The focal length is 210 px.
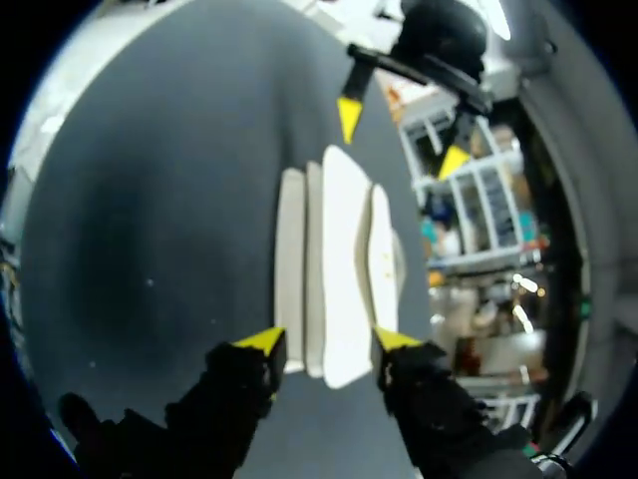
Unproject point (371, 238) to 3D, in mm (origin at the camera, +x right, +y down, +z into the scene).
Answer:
(40, -10, 198)

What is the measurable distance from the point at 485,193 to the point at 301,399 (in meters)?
2.90

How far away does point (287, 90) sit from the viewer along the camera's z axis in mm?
235

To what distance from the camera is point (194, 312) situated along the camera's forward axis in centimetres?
12.2

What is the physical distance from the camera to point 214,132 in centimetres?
15.2

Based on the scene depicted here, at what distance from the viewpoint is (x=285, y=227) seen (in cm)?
18.1

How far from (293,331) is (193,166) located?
15.4cm

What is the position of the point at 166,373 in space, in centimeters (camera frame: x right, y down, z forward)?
(-10.9, 8.5, 9.3)

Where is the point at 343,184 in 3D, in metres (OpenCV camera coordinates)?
(0.013, -0.056, 0.182)

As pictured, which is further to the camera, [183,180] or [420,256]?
[420,256]

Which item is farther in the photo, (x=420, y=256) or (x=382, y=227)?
(x=420, y=256)

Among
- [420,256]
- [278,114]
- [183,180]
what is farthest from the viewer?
[420,256]

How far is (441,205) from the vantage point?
8.543 feet

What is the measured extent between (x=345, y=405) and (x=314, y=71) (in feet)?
1.77

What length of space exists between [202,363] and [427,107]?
3642mm

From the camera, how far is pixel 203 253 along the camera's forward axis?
0.445 feet

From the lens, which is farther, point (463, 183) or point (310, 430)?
point (463, 183)

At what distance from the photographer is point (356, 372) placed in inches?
6.21

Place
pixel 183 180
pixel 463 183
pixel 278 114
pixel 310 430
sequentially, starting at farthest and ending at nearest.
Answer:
pixel 463 183 > pixel 278 114 > pixel 310 430 > pixel 183 180

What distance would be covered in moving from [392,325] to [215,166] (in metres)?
0.23

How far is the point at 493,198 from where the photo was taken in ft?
6.57

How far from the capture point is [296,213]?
17.9 centimetres

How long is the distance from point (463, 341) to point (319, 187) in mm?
4273
